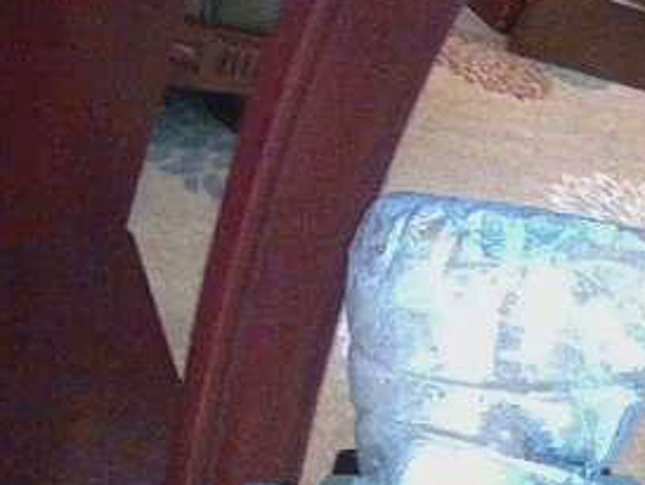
From the camera, how far is the point at 223,50? -> approximately 1.11 m
Please estimate how far the curved table leg at pixel 362,86 lies from the point at 523,126. -> approximately 1.26 m
How far into the scene is the point at 523,126, counting from the camera? -> approximately 1.61 m
Estimate the distance from the camera to the curved table leg at pixel 362,86. -> approximately 0.41 m
How far are the point at 46,299 and the point at 223,50 from each other? -> approximately 0.45 m
What's the front-to-back distance from the point at 46,299 to the point at 584,128, relative to the camera? -> approximately 0.94 m
